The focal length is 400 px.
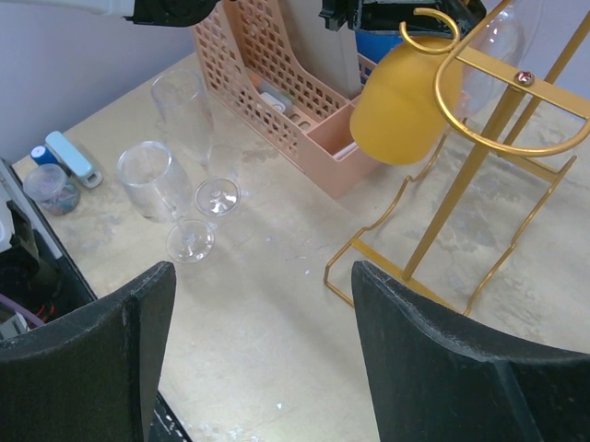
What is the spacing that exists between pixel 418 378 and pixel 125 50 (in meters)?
0.771

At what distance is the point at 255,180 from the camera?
603mm

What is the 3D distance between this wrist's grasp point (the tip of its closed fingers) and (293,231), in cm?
40.7

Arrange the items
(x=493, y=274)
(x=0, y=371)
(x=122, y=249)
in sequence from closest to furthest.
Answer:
(x=0, y=371)
(x=493, y=274)
(x=122, y=249)

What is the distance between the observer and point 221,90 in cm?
65.9

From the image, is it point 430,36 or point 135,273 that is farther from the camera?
point 135,273

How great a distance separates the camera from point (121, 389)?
9.0 centimetres

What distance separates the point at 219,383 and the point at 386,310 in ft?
1.329

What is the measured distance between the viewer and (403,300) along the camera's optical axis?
0.104 meters

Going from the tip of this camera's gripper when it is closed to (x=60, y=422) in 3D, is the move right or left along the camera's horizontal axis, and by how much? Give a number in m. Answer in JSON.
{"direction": "left", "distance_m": 0.028}

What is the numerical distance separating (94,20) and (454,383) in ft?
2.456

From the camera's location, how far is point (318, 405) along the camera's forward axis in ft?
1.458

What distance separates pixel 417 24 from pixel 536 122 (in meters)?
0.446

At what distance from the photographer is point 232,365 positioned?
469 mm

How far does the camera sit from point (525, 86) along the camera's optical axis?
0.217m

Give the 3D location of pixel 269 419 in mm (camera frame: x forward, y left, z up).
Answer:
(438, 29, -221)

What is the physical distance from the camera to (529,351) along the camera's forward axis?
0.220 feet

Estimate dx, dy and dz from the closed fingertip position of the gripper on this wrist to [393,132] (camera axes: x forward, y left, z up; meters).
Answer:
(0.202, -0.096, 0.094)

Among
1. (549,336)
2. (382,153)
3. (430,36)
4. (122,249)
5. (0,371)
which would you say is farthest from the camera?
(122,249)

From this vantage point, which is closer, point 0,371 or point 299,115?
point 0,371

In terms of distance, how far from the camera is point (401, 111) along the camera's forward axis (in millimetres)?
336

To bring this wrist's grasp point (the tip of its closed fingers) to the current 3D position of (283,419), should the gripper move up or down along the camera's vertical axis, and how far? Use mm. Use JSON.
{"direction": "down", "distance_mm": 202}

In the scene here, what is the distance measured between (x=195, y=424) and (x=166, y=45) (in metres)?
0.645

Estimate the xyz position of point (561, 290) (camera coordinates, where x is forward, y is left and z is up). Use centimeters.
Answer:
(50.1, -32.1, -8.4)

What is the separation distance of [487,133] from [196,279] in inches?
15.32

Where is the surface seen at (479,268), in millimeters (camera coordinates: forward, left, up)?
(519, -232, -60)

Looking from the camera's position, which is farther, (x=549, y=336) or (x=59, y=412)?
(x=549, y=336)
